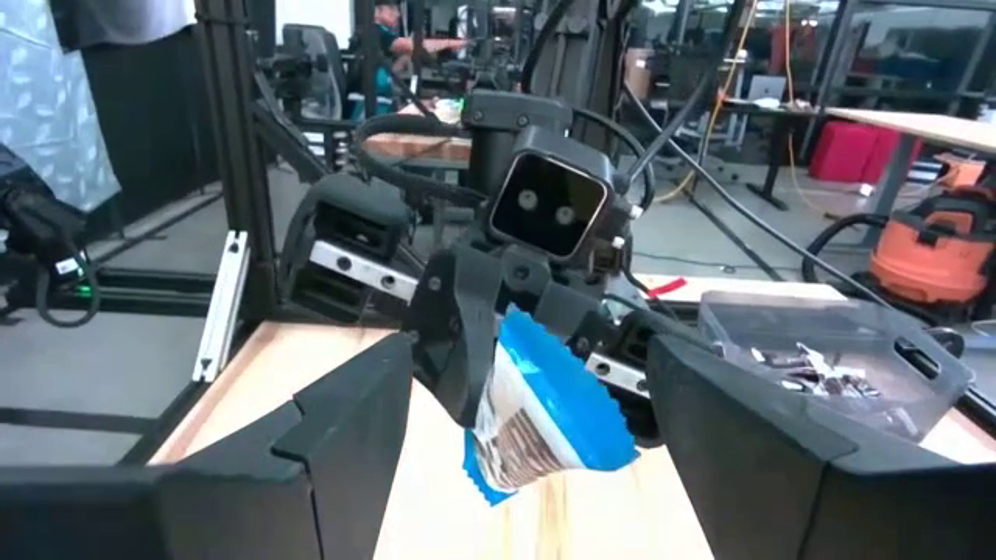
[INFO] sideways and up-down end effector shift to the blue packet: left 2 millimeters and down 11 millimeters
